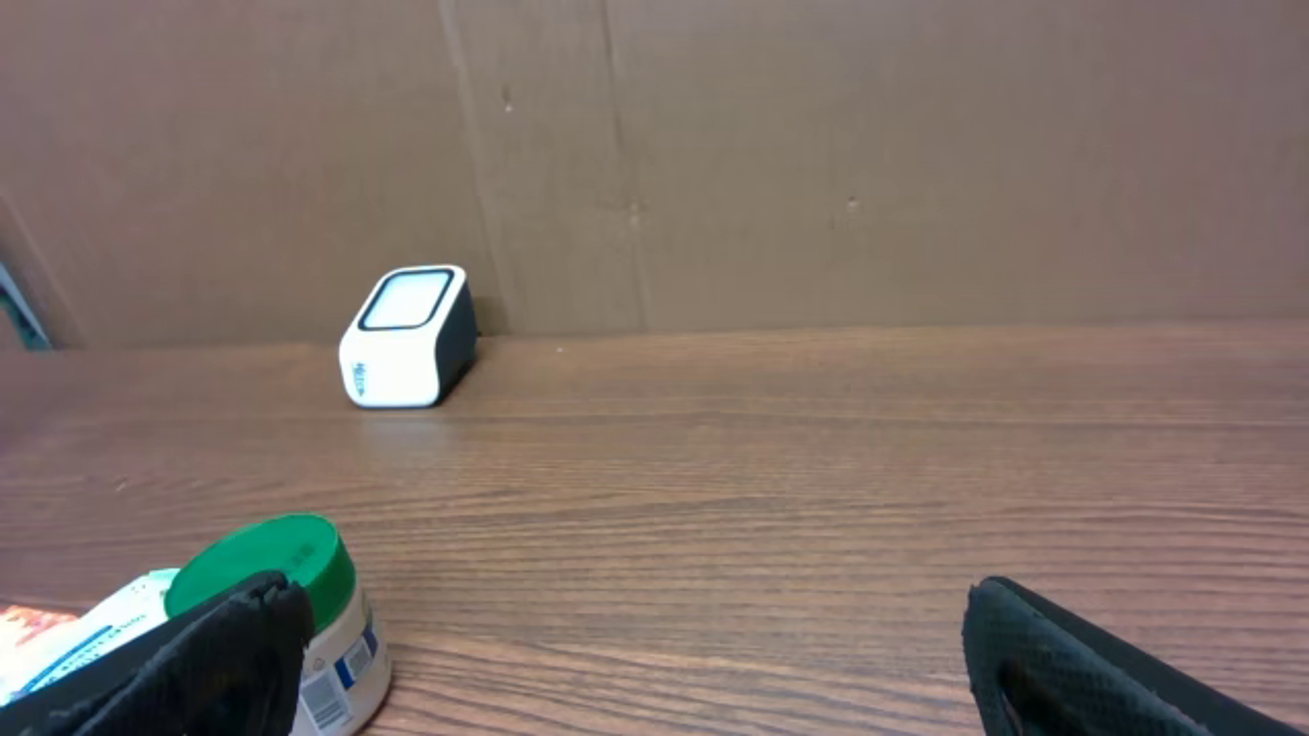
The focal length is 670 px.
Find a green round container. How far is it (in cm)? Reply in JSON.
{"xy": [293, 542], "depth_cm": 27.7}
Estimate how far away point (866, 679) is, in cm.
28.4
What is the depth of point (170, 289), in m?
0.78
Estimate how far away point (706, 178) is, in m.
0.58
